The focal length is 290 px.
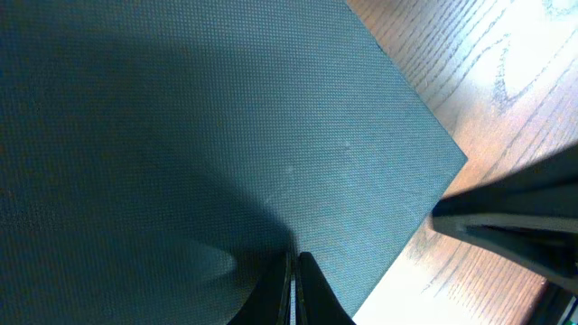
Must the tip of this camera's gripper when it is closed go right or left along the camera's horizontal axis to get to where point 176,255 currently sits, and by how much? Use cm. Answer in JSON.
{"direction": "left", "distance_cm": 3.8}

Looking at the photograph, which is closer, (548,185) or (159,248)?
(159,248)

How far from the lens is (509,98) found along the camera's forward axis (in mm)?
245

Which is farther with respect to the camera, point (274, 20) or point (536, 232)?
point (536, 232)

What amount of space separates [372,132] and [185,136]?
0.235 feet

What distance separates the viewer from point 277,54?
0.341 ft

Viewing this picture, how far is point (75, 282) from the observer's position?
0.091 m

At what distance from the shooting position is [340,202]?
119 mm

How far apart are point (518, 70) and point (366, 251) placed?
0.230m

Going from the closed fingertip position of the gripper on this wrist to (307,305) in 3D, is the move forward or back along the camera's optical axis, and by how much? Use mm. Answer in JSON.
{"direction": "back", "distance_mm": 34}

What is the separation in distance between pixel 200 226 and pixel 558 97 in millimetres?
331

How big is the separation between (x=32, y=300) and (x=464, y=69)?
278 millimetres

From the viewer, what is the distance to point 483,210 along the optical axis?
0.436 feet

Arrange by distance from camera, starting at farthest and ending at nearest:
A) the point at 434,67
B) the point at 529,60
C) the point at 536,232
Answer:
the point at 529,60 → the point at 434,67 → the point at 536,232

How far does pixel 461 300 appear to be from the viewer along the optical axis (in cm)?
24.5

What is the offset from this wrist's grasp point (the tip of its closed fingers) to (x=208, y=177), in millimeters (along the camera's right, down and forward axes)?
(-27, -29, 5)

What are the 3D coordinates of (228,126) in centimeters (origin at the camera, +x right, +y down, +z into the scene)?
(-2.2, -1.2, 10.1)

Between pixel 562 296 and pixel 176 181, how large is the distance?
1.195 feet

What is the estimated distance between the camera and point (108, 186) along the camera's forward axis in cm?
9.0

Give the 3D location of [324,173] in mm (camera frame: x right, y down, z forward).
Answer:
(13, 4, 115)

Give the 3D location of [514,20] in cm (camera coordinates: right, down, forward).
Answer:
(18.4, -11.8, 23.9)

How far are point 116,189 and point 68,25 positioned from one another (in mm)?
49

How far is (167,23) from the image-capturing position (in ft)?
0.301

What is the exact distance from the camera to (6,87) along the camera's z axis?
8.0cm

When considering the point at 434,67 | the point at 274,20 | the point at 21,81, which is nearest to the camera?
the point at 21,81

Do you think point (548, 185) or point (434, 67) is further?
point (434, 67)

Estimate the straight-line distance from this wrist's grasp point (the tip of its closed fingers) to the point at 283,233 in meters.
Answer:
0.018
